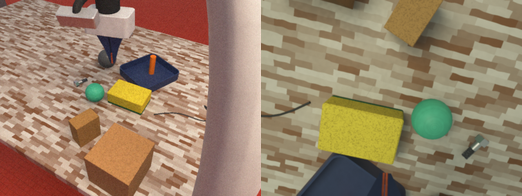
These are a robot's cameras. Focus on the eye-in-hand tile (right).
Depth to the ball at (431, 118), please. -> The depth is 10.1 inches.
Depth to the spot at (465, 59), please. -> The depth is 11.3 inches.
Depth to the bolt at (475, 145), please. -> The depth is 12.2 inches.
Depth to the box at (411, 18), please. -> The depth is 8.1 inches.
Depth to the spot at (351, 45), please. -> The depth is 11.3 inches.
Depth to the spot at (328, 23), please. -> The depth is 11.1 inches.
